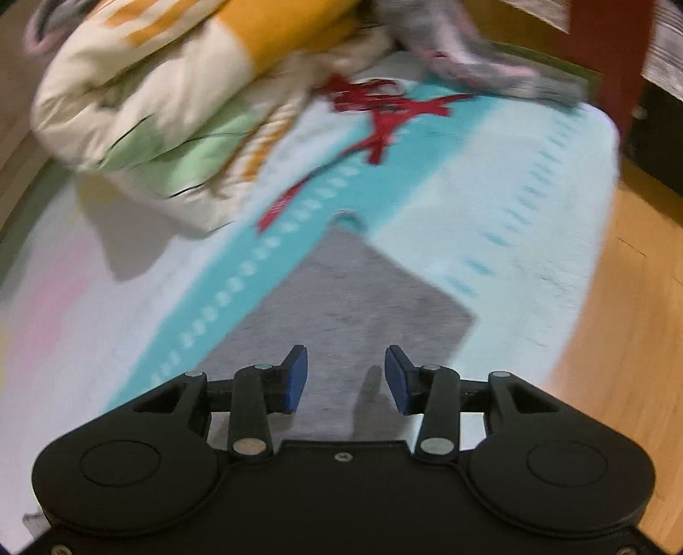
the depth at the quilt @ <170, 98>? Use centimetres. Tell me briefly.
Maybe 19.8 cm.
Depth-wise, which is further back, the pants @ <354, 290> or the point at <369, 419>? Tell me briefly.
The more distant is the pants @ <354, 290>.
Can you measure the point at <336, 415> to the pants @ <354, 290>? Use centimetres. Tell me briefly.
Best guess: 8.6 cm.
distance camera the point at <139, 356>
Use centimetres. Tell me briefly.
Its depth is about 24.3 cm.
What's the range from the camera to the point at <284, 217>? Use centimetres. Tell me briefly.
Maybe 26.5 cm.
